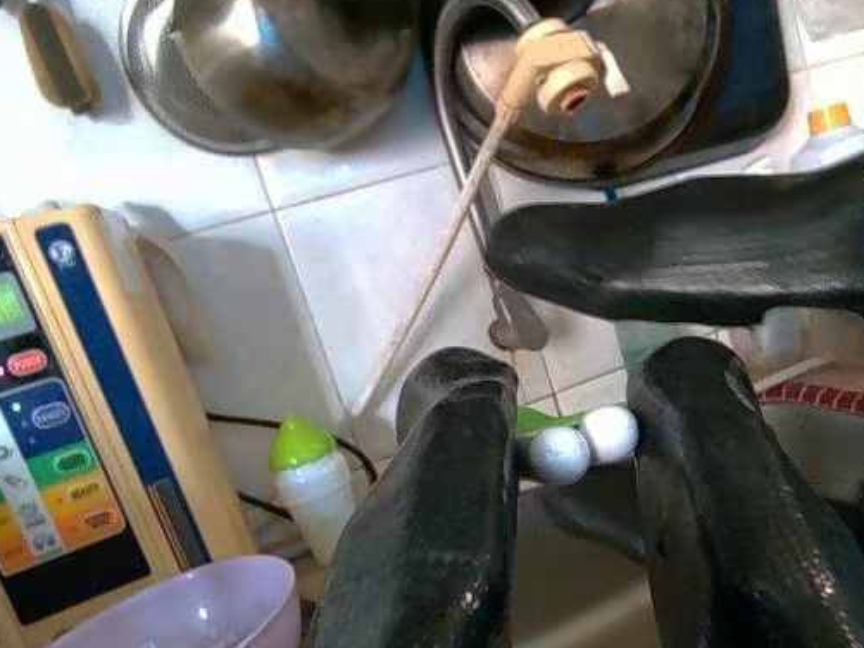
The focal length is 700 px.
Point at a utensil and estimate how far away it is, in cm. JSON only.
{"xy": [294, 19], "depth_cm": 47.7}
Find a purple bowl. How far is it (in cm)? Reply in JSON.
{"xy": [238, 604], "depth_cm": 38.7}
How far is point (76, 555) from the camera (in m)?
0.408
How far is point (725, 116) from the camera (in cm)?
67.8
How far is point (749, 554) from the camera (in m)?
0.061
